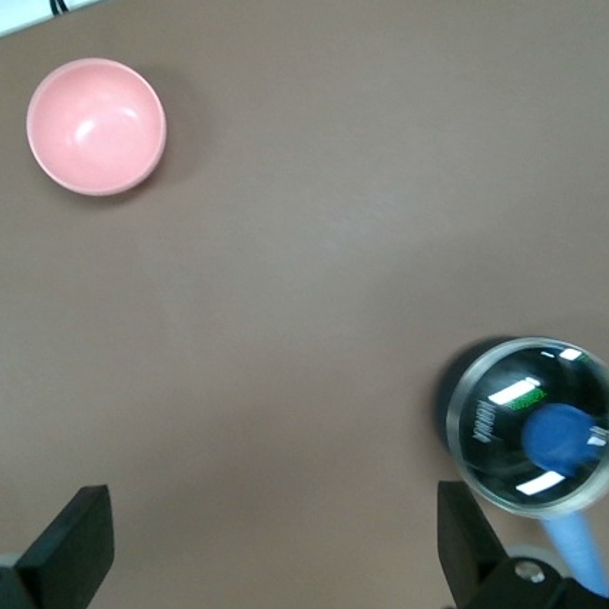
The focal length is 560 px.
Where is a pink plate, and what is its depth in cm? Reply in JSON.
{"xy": [95, 117], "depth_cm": 60.4}
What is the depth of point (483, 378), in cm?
51.9
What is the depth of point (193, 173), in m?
0.612
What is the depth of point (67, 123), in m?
0.599
